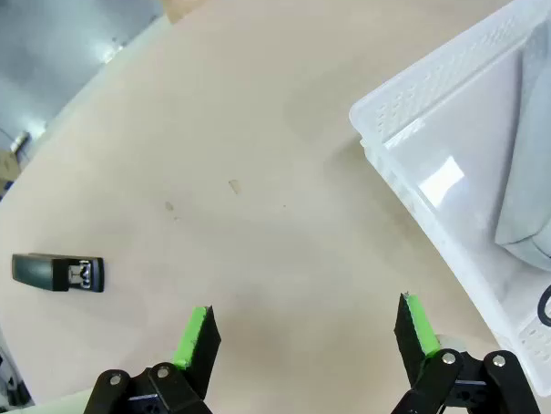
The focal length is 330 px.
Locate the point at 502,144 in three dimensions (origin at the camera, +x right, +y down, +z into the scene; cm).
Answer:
(18.3, -5.3, 22.0)

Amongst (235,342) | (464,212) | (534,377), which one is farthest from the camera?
(235,342)

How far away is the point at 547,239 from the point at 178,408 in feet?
0.859

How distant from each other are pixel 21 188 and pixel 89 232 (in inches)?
5.60

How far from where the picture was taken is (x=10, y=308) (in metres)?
0.304

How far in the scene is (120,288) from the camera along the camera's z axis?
27.2 cm

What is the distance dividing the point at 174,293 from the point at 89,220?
11.7 cm

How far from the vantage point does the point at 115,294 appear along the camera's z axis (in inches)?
10.72

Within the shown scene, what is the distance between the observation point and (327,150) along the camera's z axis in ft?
0.822

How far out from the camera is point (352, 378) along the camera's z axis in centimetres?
22.4

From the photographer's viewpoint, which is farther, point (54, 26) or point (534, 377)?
point (54, 26)

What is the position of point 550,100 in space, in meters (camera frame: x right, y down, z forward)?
(0.228, -0.092, 0.195)

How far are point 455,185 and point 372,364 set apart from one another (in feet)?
0.495

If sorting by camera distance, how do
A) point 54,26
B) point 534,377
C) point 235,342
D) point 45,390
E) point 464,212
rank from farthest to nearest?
point 54,26
point 45,390
point 235,342
point 464,212
point 534,377

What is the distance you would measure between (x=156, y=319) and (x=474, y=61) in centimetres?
33.9

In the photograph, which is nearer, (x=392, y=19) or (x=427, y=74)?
(x=427, y=74)

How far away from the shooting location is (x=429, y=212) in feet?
0.537

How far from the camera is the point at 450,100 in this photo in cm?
23.3

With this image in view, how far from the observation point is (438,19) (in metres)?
0.246

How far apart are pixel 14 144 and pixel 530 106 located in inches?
90.95

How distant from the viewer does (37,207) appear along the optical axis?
0.308 m

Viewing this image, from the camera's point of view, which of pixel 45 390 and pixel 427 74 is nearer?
pixel 427 74

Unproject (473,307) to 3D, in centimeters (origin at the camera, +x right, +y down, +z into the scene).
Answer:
(15.1, 7.6, 21.1)
